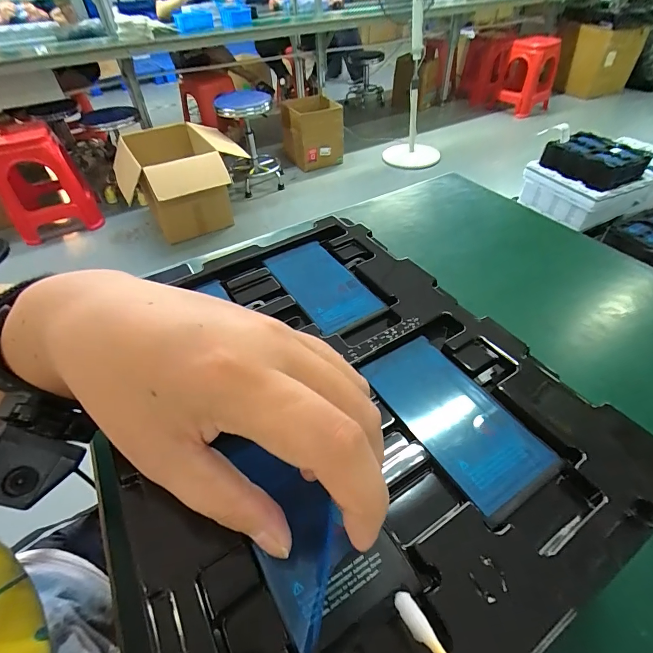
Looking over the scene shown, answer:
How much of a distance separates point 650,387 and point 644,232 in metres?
1.043

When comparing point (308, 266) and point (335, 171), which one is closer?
point (308, 266)

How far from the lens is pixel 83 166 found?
7.682 ft

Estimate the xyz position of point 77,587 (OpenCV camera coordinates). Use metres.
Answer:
(-0.197, 0.207, 0.288)

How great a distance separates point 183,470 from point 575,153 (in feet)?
5.647

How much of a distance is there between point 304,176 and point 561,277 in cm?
227.8

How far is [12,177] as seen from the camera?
1.812 meters

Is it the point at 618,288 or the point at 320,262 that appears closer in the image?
the point at 320,262

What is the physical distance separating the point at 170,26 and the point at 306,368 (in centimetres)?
247.7

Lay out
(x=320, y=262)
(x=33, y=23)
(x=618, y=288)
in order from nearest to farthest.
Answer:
(x=320, y=262) < (x=618, y=288) < (x=33, y=23)

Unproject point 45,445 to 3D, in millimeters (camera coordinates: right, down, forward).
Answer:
(-122, 52, 158)

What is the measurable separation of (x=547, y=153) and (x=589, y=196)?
24.2 cm

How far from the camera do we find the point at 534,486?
0.530 ft

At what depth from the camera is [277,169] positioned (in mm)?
2416

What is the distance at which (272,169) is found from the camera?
2385 mm

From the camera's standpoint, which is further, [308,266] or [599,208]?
[599,208]

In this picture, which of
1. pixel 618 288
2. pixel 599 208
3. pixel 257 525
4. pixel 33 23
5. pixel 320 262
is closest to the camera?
pixel 257 525

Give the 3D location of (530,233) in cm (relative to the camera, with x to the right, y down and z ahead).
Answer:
(27.4, -12.5, 48.8)

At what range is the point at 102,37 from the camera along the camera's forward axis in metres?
1.762

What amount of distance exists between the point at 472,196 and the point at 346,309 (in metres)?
0.424

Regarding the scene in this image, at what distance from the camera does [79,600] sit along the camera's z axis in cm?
27.8

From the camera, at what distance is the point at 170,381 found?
11.4 centimetres

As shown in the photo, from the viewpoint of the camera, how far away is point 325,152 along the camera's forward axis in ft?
8.489
